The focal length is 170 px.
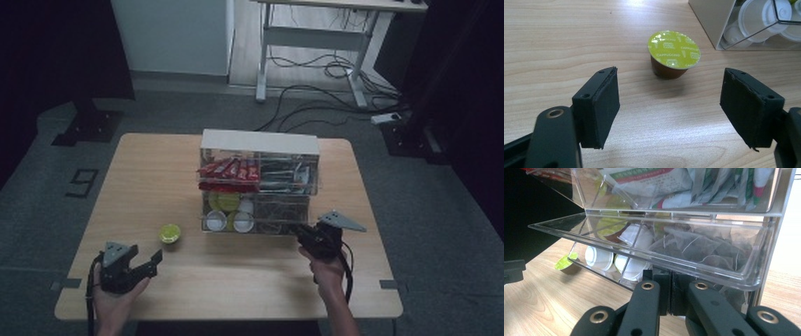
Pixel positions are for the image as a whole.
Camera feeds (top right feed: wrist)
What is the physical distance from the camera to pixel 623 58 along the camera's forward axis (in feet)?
0.644

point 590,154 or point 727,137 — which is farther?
point 727,137

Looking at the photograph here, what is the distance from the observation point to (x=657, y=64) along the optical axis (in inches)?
6.38

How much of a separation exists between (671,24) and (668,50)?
10.9 cm

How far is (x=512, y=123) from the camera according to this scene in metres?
0.138

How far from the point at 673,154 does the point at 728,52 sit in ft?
0.541

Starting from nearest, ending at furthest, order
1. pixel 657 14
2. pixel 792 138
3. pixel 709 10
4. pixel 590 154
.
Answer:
1. pixel 792 138
2. pixel 590 154
3. pixel 709 10
4. pixel 657 14

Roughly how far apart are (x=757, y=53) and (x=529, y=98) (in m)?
0.284

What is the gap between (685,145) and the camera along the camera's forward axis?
14.7 centimetres

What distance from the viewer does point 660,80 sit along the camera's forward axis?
0.186 metres

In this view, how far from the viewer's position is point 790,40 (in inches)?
9.18

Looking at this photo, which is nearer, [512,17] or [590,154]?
[590,154]

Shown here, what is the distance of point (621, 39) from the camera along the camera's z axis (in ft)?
0.706

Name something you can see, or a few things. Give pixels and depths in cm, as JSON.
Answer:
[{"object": "yellow-green lid", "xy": [674, 49], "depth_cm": 16.5}]

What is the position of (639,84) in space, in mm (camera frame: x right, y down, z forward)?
(-13, 1, 178)

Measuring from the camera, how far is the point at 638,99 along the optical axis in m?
0.167

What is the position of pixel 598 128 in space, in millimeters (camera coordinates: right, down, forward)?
(-24, 19, 76)

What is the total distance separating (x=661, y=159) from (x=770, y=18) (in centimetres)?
16.2
